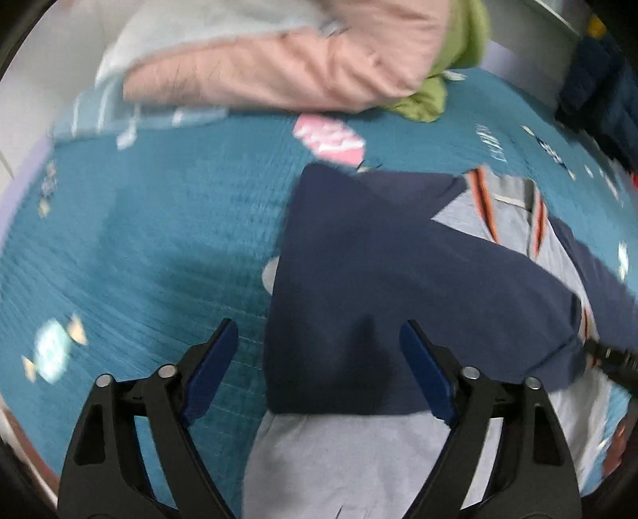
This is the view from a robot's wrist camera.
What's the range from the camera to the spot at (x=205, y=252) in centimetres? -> 19.6 cm
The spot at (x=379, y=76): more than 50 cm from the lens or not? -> no
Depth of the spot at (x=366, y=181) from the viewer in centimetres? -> 22.9 cm
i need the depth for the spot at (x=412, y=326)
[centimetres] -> 10.9 cm
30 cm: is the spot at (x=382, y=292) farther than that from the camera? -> no
